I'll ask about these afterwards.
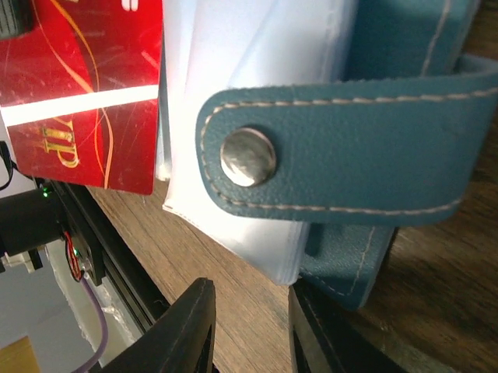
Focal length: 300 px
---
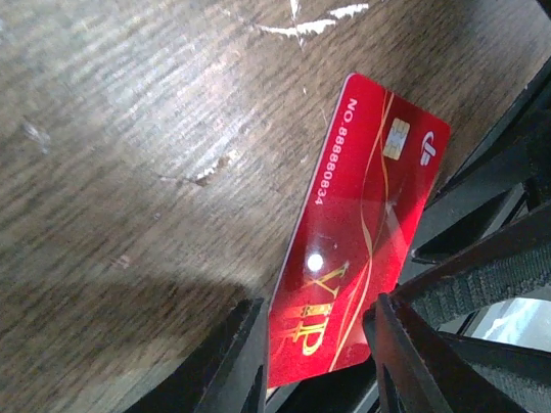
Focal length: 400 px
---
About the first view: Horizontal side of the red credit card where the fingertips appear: right
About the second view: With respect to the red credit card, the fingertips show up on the left side of the frame.
